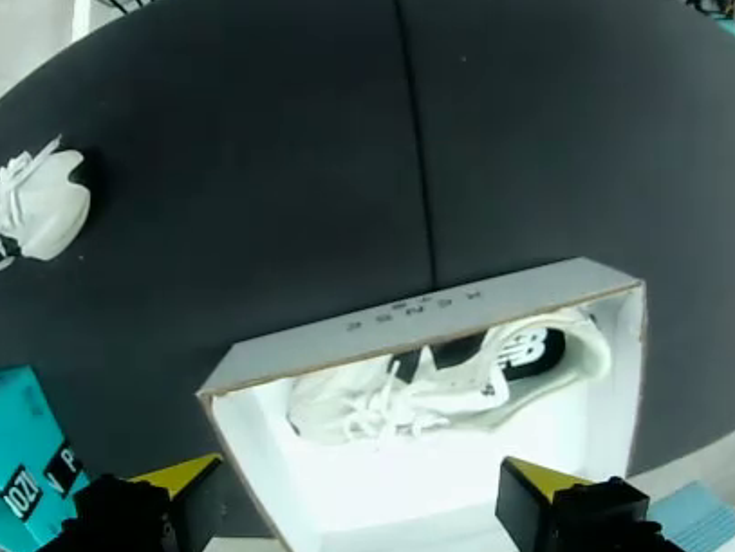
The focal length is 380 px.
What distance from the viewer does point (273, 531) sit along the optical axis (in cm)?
30.8

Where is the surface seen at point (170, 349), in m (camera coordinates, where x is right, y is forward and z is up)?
(-0.216, 0.373, -0.075)

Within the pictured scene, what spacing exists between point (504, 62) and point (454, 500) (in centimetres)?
49.8

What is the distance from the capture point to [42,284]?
0.355 meters

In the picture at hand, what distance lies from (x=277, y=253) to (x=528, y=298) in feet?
0.742

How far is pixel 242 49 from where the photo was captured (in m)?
0.310

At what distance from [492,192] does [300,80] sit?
0.206 meters

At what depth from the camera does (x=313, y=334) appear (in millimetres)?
338

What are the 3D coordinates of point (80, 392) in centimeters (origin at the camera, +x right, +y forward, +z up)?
(-38.7, 38.7, -14.2)

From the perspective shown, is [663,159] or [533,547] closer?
[533,547]

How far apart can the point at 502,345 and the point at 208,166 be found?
30.5 cm

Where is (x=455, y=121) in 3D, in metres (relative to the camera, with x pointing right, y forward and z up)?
(0.081, 0.327, 0.145)

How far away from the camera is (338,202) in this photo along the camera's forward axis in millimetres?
343

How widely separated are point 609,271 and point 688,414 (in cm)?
35.0

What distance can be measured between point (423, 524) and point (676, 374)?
400mm

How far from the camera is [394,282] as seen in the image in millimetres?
359

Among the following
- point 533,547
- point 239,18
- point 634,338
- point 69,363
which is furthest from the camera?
point 69,363

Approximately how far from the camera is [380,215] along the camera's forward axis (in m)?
0.346

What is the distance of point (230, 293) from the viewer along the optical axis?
1.182 ft

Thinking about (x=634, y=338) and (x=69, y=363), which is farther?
(x=69, y=363)

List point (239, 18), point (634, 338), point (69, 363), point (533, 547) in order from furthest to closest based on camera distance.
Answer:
point (69, 363), point (239, 18), point (634, 338), point (533, 547)

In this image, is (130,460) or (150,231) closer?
(150,231)

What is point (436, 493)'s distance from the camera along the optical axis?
0.403 m
